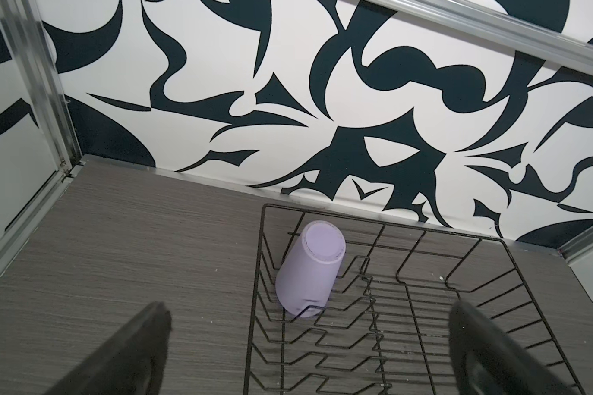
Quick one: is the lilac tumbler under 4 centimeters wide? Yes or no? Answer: No
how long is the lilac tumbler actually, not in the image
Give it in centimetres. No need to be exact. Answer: About 14 centimeters
